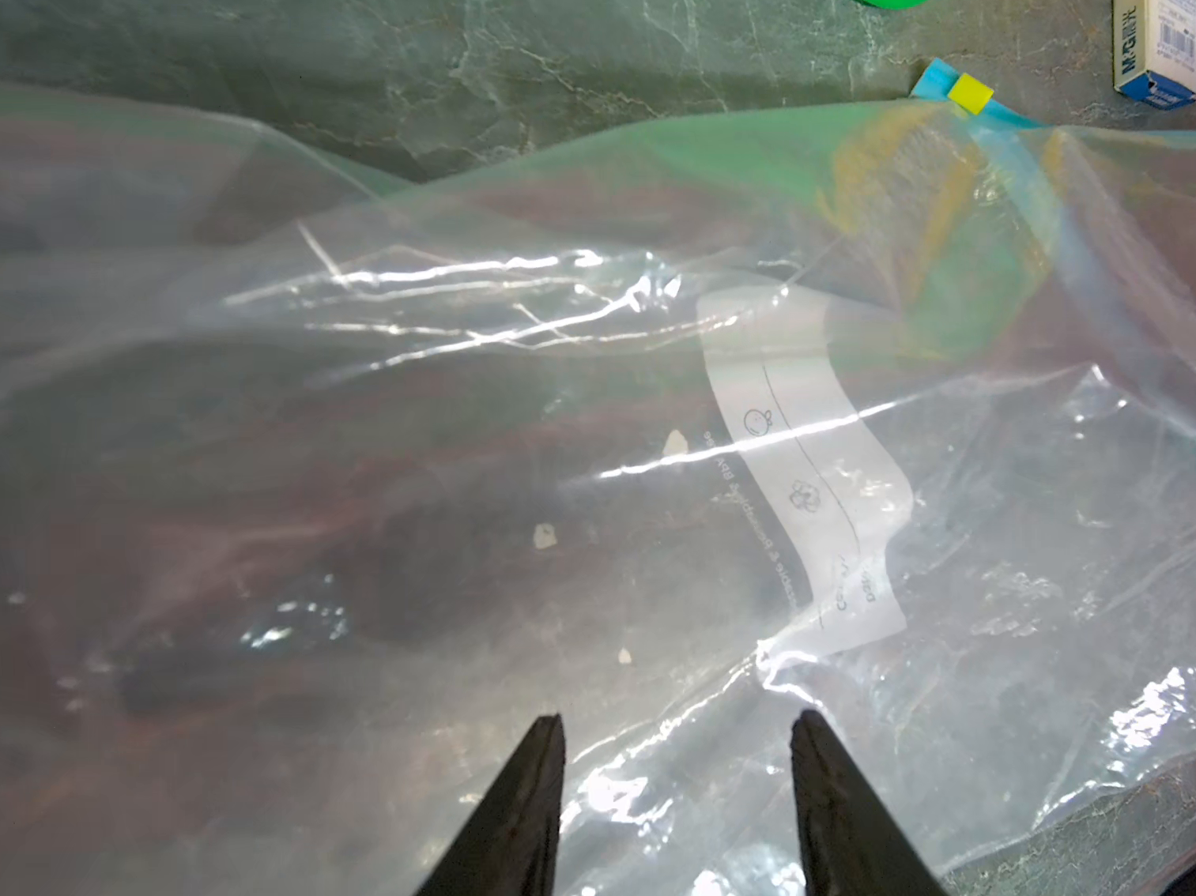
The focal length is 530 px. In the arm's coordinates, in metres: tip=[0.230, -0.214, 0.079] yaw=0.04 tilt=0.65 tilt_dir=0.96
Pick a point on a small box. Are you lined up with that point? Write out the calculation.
Small box: at (1170, 58)
Spot straight below the gripper: (578, 626)
Gap right in the image ≈ 0.294 m
Gap up in the image ≈ 0.233 m
Image right, in the arm's axes = (cos(yaw), sin(yaw)) = (cos(0.04), sin(0.04)) = (0.999, 0.040)
Image up, in the arm's axes = (-sin(yaw), cos(yaw)) = (-0.040, 0.999)
Move = gap right × image right + gap up × image up = 0.294 × (0.999, 0.040) + 0.233 × (-0.040, 0.999) = (0.284, 0.245) m
Goal = tip + move = (0.230, -0.214) + (0.284, 0.245) = (0.514, 0.031) m
Distance to move = √(0.284² + 0.245²) = 0.375 m
Lined up (within 0.02 m)? 0.375 ≥ 0.02, so no
